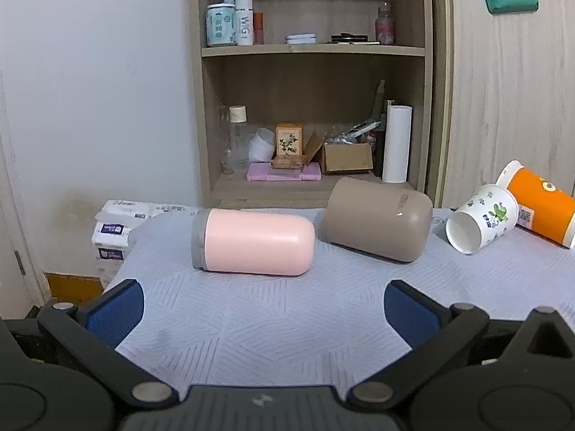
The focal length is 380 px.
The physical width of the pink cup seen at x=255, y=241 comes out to 60 mm.
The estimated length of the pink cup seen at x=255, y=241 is 115 mm.
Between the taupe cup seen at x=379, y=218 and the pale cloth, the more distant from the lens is the taupe cup.
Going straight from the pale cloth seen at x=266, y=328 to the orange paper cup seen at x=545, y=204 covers 387 mm.
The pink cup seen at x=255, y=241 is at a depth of 347 mm.
